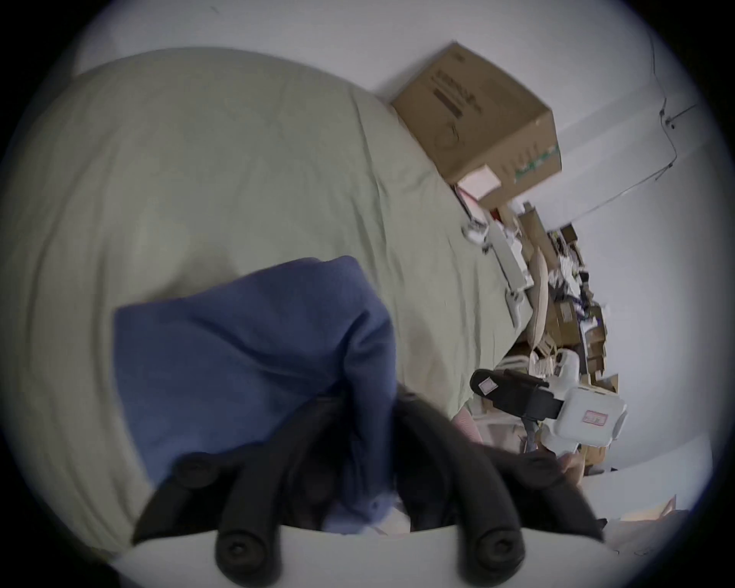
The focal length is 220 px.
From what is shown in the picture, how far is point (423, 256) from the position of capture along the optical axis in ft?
1.275

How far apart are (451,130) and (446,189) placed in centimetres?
26.6

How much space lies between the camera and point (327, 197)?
293 millimetres

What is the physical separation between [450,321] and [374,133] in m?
0.521

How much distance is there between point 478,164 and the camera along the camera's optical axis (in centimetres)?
61.2

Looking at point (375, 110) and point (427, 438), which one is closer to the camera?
point (427, 438)

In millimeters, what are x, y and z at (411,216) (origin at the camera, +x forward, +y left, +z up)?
(418, -89, 160)

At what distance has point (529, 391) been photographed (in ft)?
0.639

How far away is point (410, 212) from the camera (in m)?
0.421

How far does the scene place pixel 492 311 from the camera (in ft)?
1.683

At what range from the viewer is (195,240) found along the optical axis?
6.55 inches

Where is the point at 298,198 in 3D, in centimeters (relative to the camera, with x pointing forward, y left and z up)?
(26.0, 9.2, 12.7)

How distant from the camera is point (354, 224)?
305 millimetres

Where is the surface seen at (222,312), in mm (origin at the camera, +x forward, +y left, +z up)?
(103, 80, -10)

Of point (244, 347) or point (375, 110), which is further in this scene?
point (375, 110)

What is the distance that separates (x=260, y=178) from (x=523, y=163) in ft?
3.040

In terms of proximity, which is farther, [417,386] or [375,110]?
[375,110]

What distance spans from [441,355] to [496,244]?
0.619 meters

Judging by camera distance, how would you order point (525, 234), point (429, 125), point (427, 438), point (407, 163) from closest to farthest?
point (427, 438)
point (407, 163)
point (429, 125)
point (525, 234)

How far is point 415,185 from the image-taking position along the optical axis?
0.491 m

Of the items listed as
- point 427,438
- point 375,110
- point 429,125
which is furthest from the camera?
point 429,125

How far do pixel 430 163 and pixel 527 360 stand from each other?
0.872 metres

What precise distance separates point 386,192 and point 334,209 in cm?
15.2
